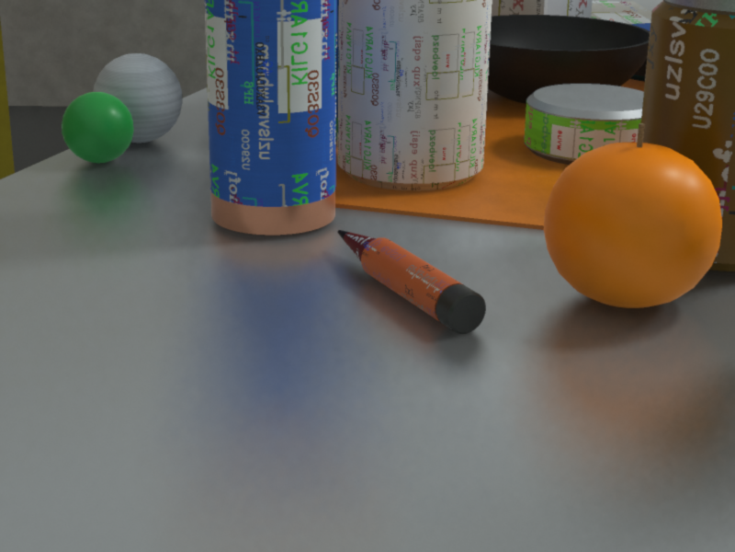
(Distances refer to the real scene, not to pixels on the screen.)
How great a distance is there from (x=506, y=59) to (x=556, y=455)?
0.485 m

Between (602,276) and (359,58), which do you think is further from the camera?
(359,58)

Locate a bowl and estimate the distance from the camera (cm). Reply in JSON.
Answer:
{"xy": [560, 65], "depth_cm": 84.8}

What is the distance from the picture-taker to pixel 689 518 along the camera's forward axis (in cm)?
38.7

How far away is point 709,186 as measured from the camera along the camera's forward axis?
1.723 ft

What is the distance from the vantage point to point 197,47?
4.014 meters

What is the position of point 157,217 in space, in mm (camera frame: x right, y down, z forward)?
(-112, -31, 655)

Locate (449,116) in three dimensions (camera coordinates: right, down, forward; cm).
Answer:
(4.6, -8.9, 68.2)

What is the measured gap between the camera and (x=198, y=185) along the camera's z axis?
2.330 feet

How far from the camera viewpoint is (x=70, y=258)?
0.596 m

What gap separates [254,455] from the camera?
420 mm

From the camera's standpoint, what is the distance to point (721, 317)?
0.539m

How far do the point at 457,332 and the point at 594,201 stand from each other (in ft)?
0.263

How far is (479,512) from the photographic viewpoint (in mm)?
388

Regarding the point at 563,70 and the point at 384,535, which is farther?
the point at 563,70

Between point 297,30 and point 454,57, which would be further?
point 454,57

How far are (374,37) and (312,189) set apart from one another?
102 millimetres

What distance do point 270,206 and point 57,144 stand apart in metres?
3.154
